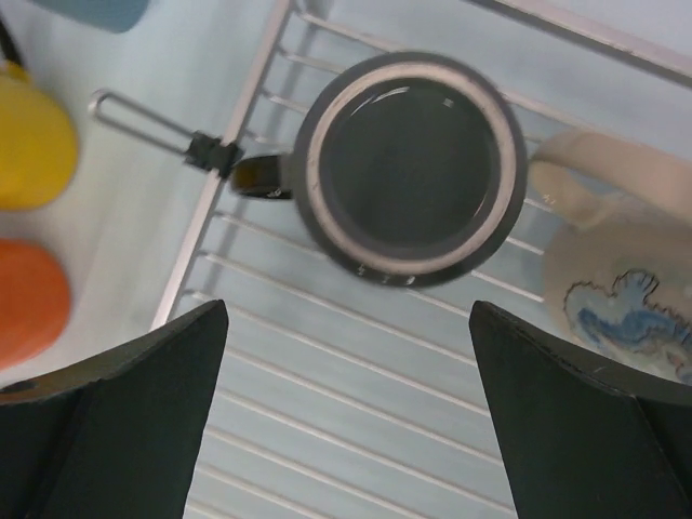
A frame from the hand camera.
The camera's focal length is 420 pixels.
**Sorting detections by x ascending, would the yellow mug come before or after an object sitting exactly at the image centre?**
before

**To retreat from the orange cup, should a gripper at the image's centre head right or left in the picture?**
right

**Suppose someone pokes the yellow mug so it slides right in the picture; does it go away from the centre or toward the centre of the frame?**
toward the centre

